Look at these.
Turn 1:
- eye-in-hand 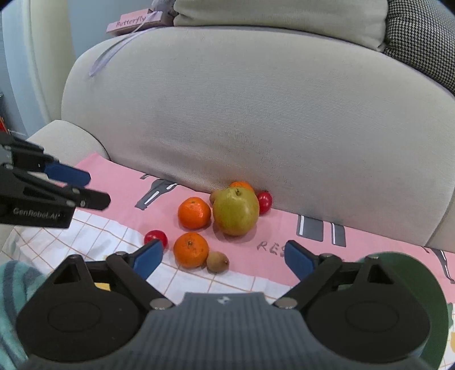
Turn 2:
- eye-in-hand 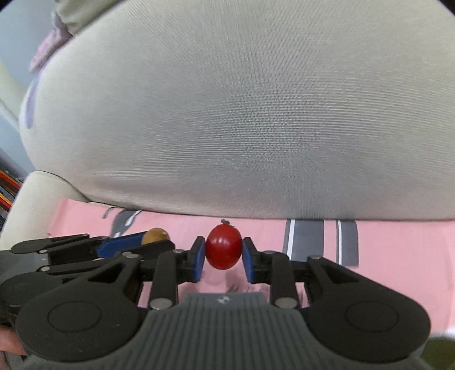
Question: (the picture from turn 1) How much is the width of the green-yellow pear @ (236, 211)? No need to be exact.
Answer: 2in

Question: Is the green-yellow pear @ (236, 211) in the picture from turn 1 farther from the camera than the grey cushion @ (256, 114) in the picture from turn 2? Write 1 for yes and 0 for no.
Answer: 1

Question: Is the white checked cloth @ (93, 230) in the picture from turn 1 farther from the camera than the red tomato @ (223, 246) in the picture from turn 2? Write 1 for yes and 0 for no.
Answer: 1

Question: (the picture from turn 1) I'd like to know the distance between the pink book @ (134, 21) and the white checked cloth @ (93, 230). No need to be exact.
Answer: 18in

